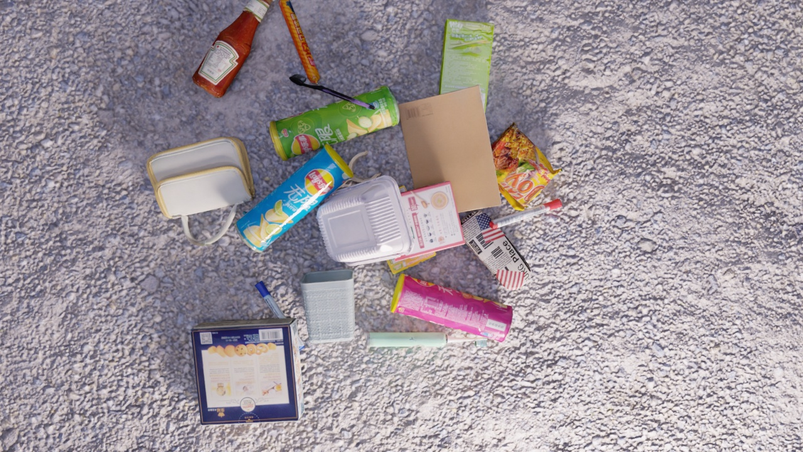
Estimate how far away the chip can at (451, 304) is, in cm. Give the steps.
Edges: (394, 291), (511, 323)
Real span parallel to the image plane: about 21.7 cm
Span in pixels = sqrt((511 - 394)^2 + (323 - 291)^2) = 121 px
Focal length: about 580 px
Depth = focal length * real span / span in pixels = 580 * 21.7 / 121 = 104.0 cm
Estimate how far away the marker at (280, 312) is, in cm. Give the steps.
Edges: (258, 282), (303, 349)
Real span parallel to the image plane: about 14.6 cm
Span in pixels = sqrt((303 - 258)^2 + (349 - 282)^2) = 81 px
Depth = focal length * real span / span in pixels = 580 * 14.6 / 81 = 104.5 cm
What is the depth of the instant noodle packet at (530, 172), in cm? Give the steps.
Edges: (492, 143), (540, 192)
Real span parallel to the image plane: about 12.3 cm
Span in pixels = sqrt((540 - 492)^2 + (192 - 143)^2) = 69 px
Depth = focal length * real span / span in pixels = 580 * 12.3 / 69 = 103.4 cm
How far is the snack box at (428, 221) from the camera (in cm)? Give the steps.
Edges: (394, 258), (464, 241)
Real span parallel to the image plane: about 12.5 cm
Span in pixels = sqrt((464 - 394)^2 + (258 - 241)^2) = 72 px
Depth = focal length * real span / span in pixels = 580 * 12.5 / 72 = 100.7 cm
